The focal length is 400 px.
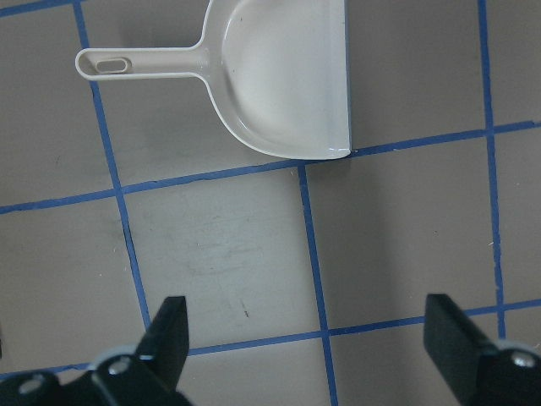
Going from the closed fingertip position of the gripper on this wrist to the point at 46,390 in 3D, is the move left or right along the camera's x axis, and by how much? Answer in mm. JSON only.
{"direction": "left", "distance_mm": 63}

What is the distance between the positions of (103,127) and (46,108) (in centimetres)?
7.5

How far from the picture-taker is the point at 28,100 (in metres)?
0.493

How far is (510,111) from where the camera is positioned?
48.8cm

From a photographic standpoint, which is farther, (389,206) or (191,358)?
(191,358)

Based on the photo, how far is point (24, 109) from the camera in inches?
19.48

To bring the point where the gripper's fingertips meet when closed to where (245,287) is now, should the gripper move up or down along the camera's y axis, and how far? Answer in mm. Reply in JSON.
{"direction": "down", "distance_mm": 76}

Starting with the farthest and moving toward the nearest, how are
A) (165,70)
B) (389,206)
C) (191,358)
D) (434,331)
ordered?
(191,358), (389,206), (165,70), (434,331)

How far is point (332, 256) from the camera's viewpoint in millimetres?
522

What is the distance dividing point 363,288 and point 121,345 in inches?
13.52

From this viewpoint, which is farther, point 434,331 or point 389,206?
point 389,206

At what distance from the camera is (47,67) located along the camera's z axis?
486mm

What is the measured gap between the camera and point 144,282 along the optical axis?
53.2cm

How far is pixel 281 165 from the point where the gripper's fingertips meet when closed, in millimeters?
355

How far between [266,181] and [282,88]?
0.382 ft

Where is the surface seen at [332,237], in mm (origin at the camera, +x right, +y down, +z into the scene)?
(72, 46, 518)

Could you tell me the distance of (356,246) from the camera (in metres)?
0.519

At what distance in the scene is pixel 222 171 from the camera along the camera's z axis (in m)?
0.505

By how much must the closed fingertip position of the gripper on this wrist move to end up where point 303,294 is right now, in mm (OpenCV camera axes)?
(24, 86, 372)

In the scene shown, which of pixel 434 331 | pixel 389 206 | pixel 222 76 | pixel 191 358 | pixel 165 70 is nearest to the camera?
pixel 434 331

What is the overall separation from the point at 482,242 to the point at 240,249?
31.7 centimetres

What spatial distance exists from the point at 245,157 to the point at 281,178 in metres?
0.053

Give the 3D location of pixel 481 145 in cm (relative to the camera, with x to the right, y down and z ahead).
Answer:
(25.6, -7.2, 49.5)

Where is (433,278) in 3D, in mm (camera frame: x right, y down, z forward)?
(207, 102, 526)

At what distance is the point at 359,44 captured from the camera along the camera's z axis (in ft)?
1.566

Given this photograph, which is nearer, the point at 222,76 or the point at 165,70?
the point at 165,70

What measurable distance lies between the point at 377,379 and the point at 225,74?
456mm
